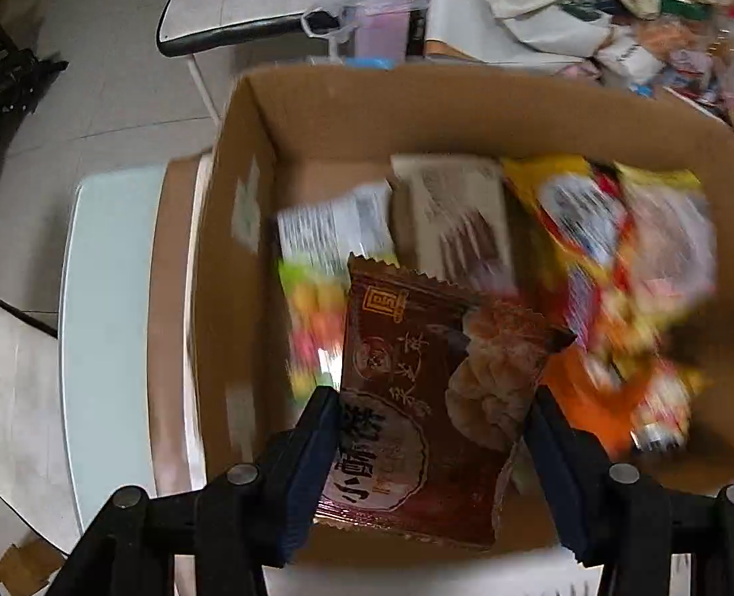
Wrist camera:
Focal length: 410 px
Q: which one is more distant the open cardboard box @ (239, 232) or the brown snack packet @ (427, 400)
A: the open cardboard box
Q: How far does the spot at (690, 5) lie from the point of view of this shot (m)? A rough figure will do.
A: around 0.46 m
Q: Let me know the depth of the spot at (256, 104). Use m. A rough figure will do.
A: around 0.21 m
